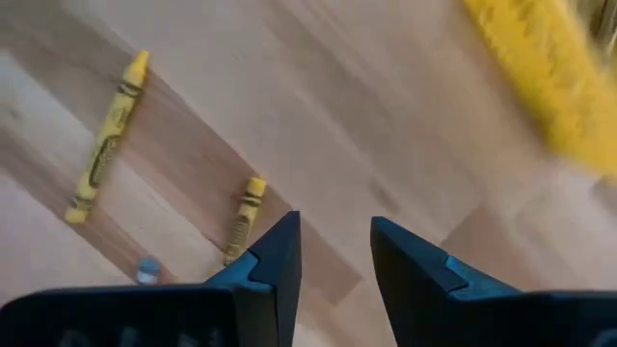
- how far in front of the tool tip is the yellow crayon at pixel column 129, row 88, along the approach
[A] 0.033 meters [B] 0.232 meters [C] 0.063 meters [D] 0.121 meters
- [C]
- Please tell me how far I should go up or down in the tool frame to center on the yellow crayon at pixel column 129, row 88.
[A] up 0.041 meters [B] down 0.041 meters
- [A]
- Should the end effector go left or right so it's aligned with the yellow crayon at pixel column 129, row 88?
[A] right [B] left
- [B]
